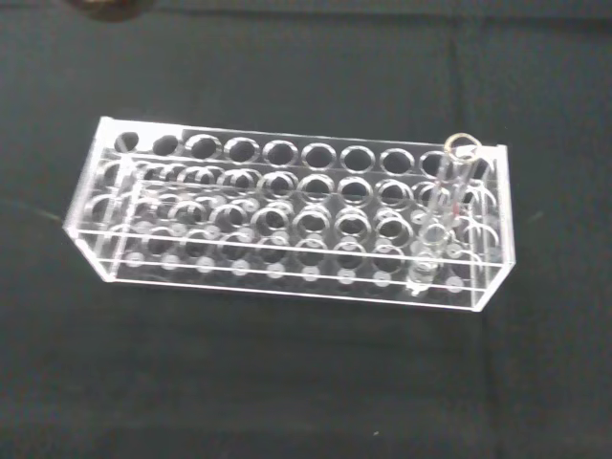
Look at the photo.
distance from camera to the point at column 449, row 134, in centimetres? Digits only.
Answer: 45.8
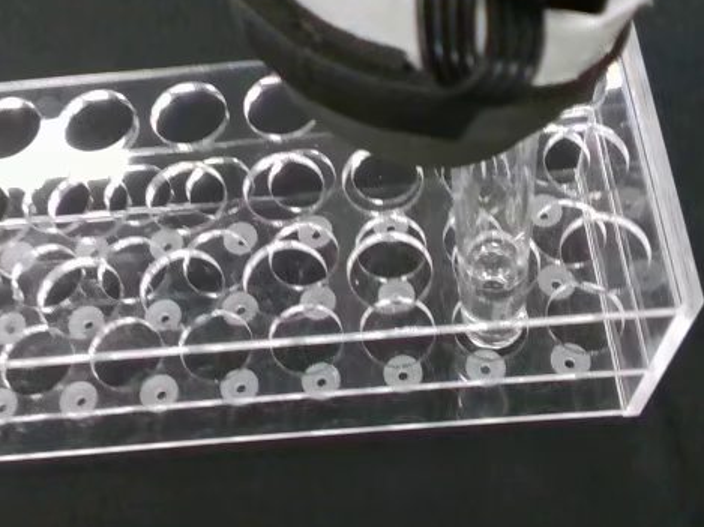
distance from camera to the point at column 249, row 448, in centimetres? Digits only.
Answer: 26.9
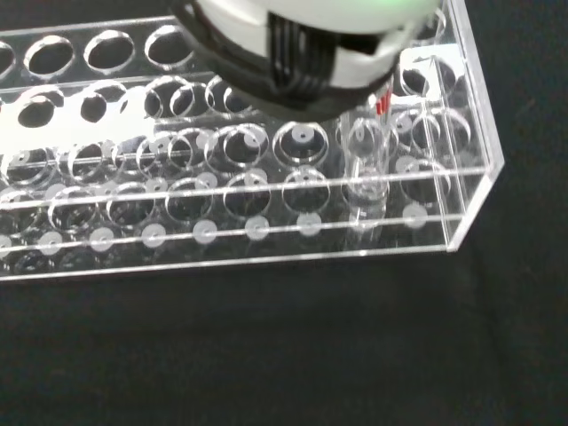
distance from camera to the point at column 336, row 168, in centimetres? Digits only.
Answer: 21.7
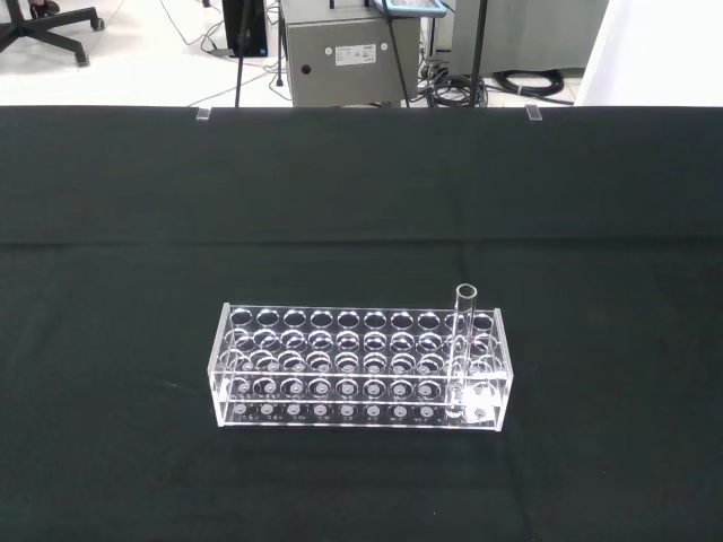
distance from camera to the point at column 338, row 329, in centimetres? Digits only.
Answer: 62.5
